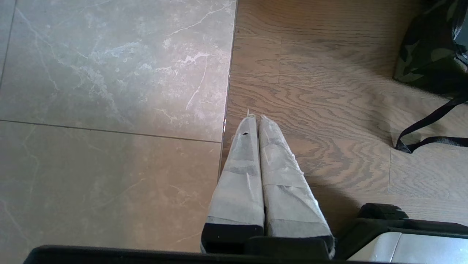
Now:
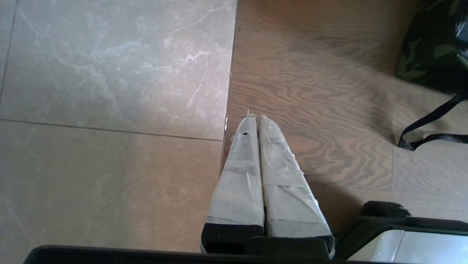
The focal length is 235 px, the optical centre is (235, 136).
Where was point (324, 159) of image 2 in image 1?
[322, 161]
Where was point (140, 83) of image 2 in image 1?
[139, 84]
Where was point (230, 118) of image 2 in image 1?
[229, 120]
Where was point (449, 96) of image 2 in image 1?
[446, 100]
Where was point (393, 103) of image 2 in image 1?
[391, 106]
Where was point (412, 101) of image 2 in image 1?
[410, 103]
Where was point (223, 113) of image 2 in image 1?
[222, 115]
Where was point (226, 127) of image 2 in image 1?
[224, 129]
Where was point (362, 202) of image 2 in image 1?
[360, 204]
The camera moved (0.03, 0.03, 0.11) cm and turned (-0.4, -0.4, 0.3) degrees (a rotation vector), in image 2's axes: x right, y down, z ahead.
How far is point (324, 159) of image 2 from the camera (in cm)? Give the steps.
Match in image 1: (322, 161)
Lens distortion: small
Without the rotation = (322, 161) rotated by (0.4, 0.4, -0.3) degrees = (324, 159)
Shift in x = 324 - 324 = 0 px, too small to triangulate
Depth ≈ 59.4 cm
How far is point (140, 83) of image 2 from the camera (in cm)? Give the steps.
Match in image 1: (139, 84)
Lens distortion: small
Without the rotation = (139, 84) rotated by (0.4, 0.4, -0.3) degrees = (140, 83)
Shift in x = 140 - 140 = 0 px, too small to triangulate
Depth ≈ 60.6 cm
